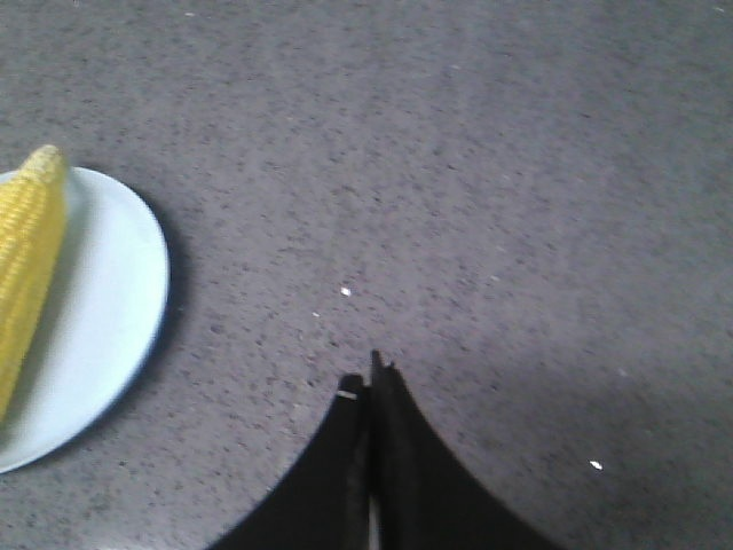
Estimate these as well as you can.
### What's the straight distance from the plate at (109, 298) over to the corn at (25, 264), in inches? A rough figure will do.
approximately 2 in

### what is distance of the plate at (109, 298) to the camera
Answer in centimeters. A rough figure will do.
approximately 33 cm

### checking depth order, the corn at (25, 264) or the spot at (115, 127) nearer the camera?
the corn at (25, 264)

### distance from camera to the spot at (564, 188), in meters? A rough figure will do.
approximately 0.34 m

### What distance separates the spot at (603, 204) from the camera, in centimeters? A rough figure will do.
approximately 33 cm

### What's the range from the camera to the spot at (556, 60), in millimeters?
approximately 378 mm

